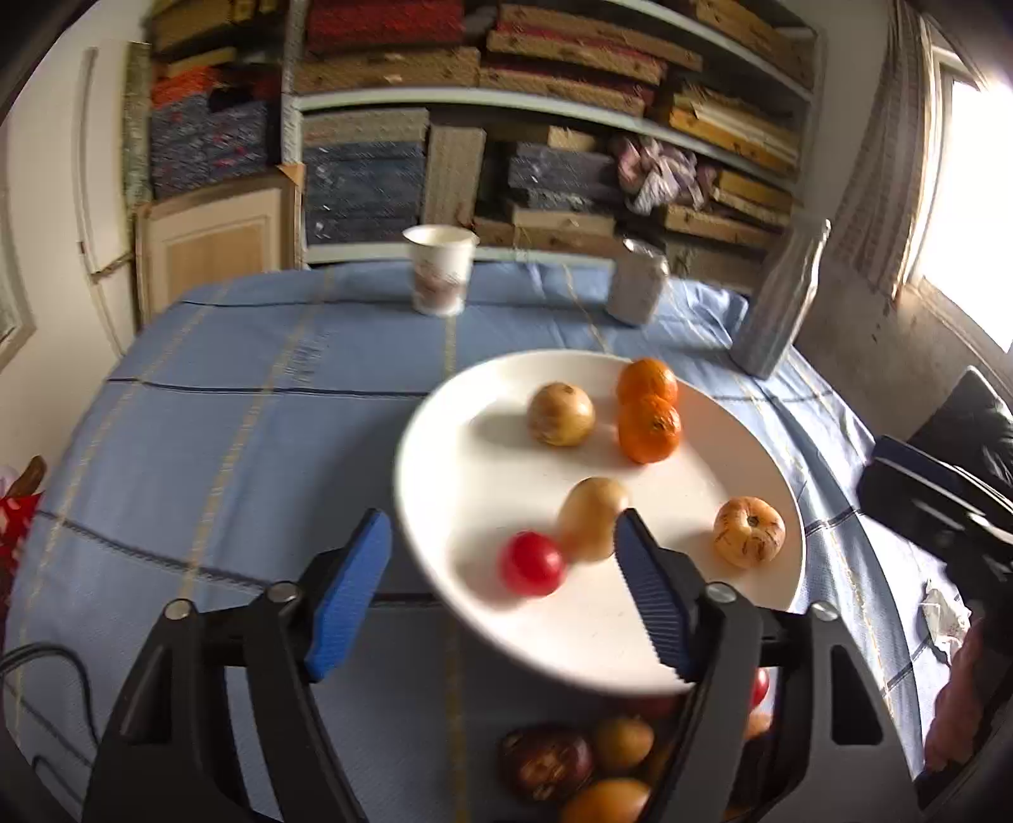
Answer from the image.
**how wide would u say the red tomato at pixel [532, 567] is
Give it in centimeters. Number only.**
3.0

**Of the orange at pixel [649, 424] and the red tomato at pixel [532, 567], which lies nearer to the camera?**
red tomato

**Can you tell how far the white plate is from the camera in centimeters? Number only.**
23.2

